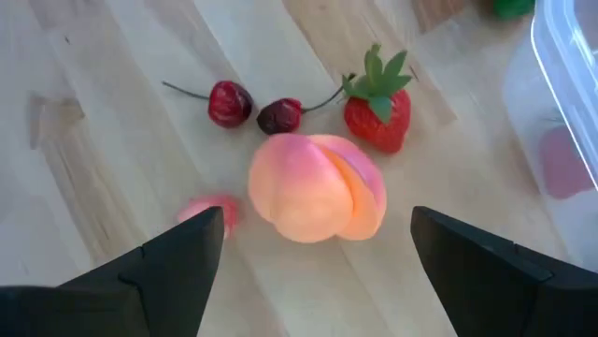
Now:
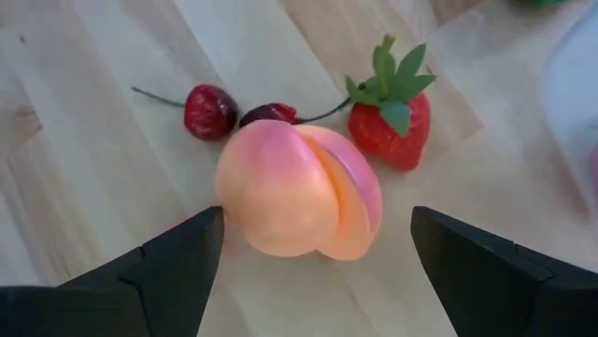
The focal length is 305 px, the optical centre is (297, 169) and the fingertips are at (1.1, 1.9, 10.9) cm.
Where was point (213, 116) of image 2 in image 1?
[232, 107]
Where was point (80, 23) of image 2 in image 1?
[116, 26]
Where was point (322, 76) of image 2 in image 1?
[322, 72]
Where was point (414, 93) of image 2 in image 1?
[396, 89]
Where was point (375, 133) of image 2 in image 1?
[364, 122]
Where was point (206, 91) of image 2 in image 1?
[226, 86]
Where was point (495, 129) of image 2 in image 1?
[466, 120]
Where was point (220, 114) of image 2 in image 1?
[238, 105]
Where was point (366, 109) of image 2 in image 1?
[358, 102]
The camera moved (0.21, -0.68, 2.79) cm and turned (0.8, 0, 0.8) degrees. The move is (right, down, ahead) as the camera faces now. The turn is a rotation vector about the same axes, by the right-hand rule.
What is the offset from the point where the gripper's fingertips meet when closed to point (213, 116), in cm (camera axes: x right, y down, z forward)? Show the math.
In image 1: (232, 107)
Lens distortion: small
With the camera's turn undone = (232, 107) rotated by (-0.8, 0, -0.8) degrees = (231, 112)
Disparity in x = 231 - 213 = 18 px
Pixels from centre = 231 - 297 = -66 px
Depth = (focal length * move right - pixels from centre * move ahead) / disparity = (305 * 0.21 - (-66) * 2.79) / 18 = (64.05 - (-184.14)) / 18 = 248.19 / 18 = 13.8 cm
Right of the camera = (x - centre x) * depth / focal length = (213 - 297) * 13.8 / 305 = -3.8 cm
Down from the camera = (y - centre y) * depth / focal length = (116 - 169) * 13.8 / 305 = -2.4 cm
Offset = (right, down, depth) - fingertips = (-3.8, -2.4, 13.8) - (1.1, 1.9, 10.9) = (-4.9, -4.3, 2.9) cm
Between the fingers? no
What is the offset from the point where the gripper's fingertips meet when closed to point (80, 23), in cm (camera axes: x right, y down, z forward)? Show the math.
In image 1: (116, 26)
Lens distortion: small
With the camera's turn undone = (116, 26) rotated by (-0.8, 0, -0.8) degrees = (115, 34)
Disparity in x = 115 - 80 = 35 px
Pixels from centre = 115 - 297 = -182 px
Depth = (focal length * move right - pixels from centre * move ahead) / disparity = (305 * 0.21 - (-182) * 2.79) / 35 = (64.05 - (-507.78)) / 35 = 571.83 / 35 = 16.3 cm
Right of the camera = (x - centre x) * depth / focal length = (80 - 297) * 16.3 / 305 = -11.6 cm
Down from the camera = (y - centre y) * depth / focal length = (23 - 169) * 16.3 / 305 = -7.8 cm
Offset = (right, down, depth) - fingertips = (-11.6, -7.8, 16.3) - (1.1, 1.9, 10.9) = (-12.7, -9.7, 5.4) cm
Between the fingers? no
